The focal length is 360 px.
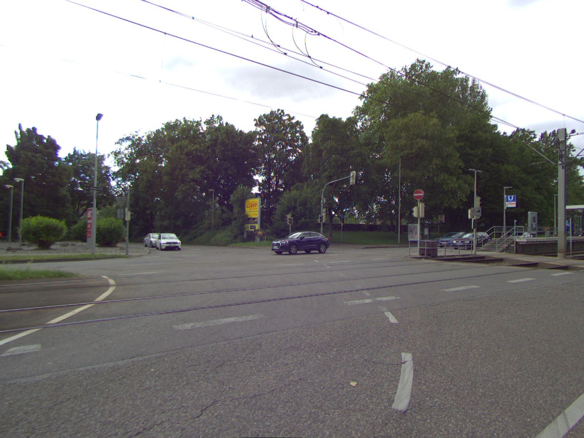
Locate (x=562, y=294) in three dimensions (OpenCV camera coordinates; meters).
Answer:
(5.90, 1.58, 8.21)

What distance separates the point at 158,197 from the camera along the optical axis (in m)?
47.3

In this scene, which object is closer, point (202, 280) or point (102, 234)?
point (202, 280)

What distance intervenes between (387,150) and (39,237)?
3799 centimetres

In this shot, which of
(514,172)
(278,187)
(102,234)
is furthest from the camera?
(278,187)

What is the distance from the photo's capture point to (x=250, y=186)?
1851 inches

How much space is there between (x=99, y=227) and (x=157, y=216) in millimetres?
18659

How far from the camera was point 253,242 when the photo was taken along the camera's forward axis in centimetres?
3445

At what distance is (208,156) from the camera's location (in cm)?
4793

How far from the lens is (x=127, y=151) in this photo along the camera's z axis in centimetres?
6129

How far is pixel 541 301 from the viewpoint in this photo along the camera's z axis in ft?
24.0

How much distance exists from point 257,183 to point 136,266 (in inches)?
1518

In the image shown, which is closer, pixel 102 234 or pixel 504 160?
pixel 102 234

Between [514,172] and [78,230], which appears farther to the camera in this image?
[514,172]

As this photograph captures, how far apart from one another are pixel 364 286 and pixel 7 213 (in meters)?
46.3

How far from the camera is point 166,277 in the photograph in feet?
29.5

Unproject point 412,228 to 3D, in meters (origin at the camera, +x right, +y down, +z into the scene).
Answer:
(14.33, 1.06, 43.87)

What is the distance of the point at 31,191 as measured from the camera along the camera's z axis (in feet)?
132

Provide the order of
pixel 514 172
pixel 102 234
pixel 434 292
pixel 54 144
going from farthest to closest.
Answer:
1. pixel 514 172
2. pixel 54 144
3. pixel 102 234
4. pixel 434 292

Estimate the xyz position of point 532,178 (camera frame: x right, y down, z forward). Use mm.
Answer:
(33119, -5343, 51635)

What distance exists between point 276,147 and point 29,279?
43.1 m

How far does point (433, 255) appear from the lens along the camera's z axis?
1809 cm

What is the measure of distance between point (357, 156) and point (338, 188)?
434 centimetres
